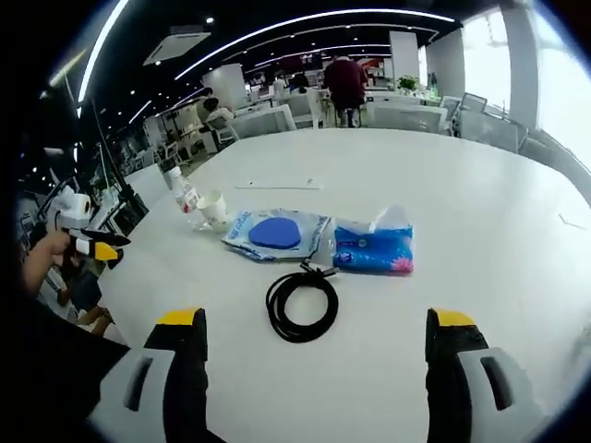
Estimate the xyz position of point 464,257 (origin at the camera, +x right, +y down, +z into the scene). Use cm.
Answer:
(29.5, 6.1, 29.0)

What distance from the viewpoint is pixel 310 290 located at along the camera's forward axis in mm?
310

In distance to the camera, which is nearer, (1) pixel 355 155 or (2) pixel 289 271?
(2) pixel 289 271

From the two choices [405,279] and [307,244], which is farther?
[307,244]

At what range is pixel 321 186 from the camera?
535mm

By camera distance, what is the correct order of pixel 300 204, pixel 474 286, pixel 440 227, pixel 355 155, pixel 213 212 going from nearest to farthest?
pixel 474 286
pixel 440 227
pixel 213 212
pixel 300 204
pixel 355 155

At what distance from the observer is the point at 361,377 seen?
0.19 metres

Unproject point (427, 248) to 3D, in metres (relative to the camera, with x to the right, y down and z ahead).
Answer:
(0.221, 0.044, 0.325)

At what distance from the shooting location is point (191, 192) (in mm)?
422

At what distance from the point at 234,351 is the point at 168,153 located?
4874 millimetres

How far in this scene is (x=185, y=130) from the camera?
11.898 ft

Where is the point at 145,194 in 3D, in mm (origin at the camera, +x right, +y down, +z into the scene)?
(-1830, -347, 1570)

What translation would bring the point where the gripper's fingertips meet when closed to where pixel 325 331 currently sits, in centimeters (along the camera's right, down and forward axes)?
(1.0, 9.7, 12.4)

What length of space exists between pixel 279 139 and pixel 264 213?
691 millimetres

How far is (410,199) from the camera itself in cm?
43.8

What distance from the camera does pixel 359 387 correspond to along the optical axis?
18.3 centimetres

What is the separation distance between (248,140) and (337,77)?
167.7 cm

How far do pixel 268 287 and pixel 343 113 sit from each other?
2.67 m

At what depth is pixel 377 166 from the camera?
0.59 meters

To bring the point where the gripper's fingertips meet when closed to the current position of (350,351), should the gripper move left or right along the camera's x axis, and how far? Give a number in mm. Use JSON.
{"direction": "right", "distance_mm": 43}

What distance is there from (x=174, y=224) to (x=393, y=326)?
66.5 cm

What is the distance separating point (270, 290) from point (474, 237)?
42.8cm

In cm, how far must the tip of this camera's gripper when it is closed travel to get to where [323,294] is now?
18.1

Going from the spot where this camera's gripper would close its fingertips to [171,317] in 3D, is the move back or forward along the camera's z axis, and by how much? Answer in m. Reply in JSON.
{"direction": "back", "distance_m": 0.051}

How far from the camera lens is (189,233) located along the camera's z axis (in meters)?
0.48

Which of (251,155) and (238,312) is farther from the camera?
(251,155)

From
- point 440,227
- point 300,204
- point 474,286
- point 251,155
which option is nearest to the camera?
point 474,286
